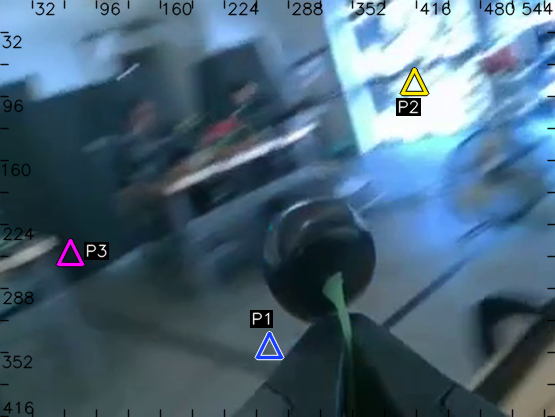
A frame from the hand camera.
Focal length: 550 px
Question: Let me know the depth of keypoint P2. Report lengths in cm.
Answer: 449 centimeters

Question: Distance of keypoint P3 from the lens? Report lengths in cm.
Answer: 379 centimeters

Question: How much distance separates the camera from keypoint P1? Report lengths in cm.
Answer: 290 centimeters

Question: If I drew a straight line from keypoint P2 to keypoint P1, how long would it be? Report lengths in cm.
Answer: 265 centimeters

